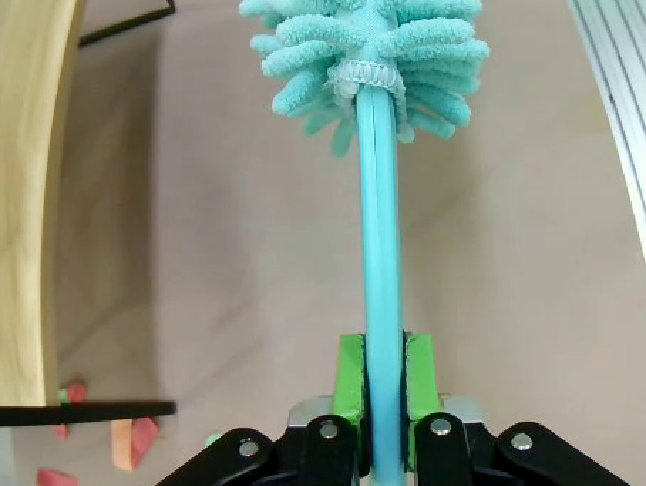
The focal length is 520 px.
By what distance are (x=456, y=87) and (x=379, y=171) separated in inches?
1.54

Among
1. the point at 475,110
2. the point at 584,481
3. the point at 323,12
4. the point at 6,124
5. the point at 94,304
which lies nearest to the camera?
the point at 584,481

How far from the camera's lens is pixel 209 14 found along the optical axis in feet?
1.623

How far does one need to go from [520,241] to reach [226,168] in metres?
0.253

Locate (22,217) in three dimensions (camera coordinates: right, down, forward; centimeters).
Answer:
(-18.8, -1.4, 28.5)

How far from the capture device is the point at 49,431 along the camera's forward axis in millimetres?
427

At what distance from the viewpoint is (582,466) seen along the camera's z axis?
0.279 ft

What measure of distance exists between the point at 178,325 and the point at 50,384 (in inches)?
6.38

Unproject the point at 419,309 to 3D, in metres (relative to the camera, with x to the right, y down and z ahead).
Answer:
(0.072, 0.051, 0.382)

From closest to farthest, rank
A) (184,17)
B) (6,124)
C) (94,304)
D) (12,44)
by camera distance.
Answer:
(6,124)
(12,44)
(94,304)
(184,17)

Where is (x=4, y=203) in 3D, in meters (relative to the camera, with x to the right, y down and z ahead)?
(-0.207, -0.023, 0.291)

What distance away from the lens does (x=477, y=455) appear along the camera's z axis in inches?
3.94

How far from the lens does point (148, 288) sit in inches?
17.14

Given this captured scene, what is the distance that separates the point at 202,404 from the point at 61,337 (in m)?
0.162

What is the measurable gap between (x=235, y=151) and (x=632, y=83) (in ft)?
1.537

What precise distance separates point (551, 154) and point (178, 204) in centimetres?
32.2

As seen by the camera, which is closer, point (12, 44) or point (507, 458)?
point (507, 458)

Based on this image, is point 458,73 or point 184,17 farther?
point 184,17

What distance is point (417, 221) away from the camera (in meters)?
0.398

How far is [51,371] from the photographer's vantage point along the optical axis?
269 millimetres

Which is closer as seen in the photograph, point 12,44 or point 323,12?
point 323,12

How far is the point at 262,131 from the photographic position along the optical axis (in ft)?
1.463

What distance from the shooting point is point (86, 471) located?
0.410 m
